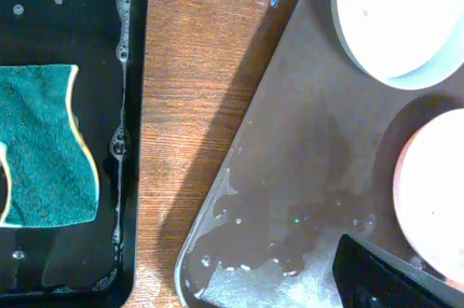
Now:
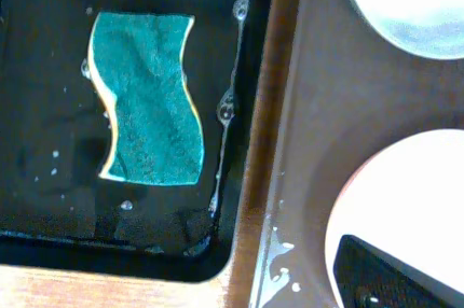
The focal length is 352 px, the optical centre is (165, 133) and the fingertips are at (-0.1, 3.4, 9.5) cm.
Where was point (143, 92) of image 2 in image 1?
[33, 139]
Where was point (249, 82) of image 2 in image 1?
[135, 118]
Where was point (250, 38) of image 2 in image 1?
[133, 77]
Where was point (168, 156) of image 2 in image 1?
[64, 197]
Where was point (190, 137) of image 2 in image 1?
[83, 176]
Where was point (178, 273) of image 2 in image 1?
out of view
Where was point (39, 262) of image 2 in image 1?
out of view
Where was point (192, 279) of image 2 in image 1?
out of view
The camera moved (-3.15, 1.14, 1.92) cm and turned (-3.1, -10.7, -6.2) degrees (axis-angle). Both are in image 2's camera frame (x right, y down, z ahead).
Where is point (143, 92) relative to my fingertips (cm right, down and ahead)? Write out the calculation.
In image 1: (33, 139)
Lens distortion: small
Corrected for the turn = (33, 139) rotated by (3.1, 10.7, 6.2) degrees = (105, 110)
Disparity in x = 105 - 143 = -38 px
Pixels from centre = 105 - 165 = -60 px
Depth = (focal length * move right - pixels from centre * move ahead) / disparity = (352 * (-3.15) - (-60) * 1.92) / (-38) = (-1108.8 - (-115.2)) / (-38) = -993.6 / (-38) = 26.1 cm
Right of the camera = (x - centre x) * depth / focal length = (143 - 165) * 26.1 / 352 = -1.6 cm
Down from the camera = (y - centre y) * depth / focal length = (92 - 133) * 26.1 / 352 = -3.0 cm
From the fingertips = (right, down, depth) - fingertips = (-1.6, -3.0, 26.1) - (-0.1, 3.4, 9.5) = (-1.5, -6.4, 16.6) cm
Would closing now pinch that exact spot? no
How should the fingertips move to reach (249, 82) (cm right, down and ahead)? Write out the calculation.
In image 1: (135, 118)
Lens distortion: small
Corrected for the turn = (135, 118) rotated by (3.1, 10.7, 6.2) degrees = (204, 99)
Disparity in x = 204 - 249 = -45 px
Pixels from centre = 204 - 165 = 39 px
Depth = (focal length * move right - pixels from centre * move ahead) / disparity = (352 * (-3.15) - 39 * 1.92) / (-45) = (-1108.8 - 74.88) / (-45) = -1183.68 / (-45) = 26.3 cm
Right of the camera = (x - centre x) * depth / focal length = (249 - 165) * 26.3 / 352 = 6.3 cm
Down from the camera = (y - centre y) * depth / focal length = (82 - 133) * 26.3 / 352 = -3.8 cm
From the fingertips = (right, down, depth) - fingertips = (6.3, -3.8, 26.3) - (-0.1, 3.4, 9.5) = (6.4, -7.2, 16.8) cm
Would closing now pinch that exact spot? no
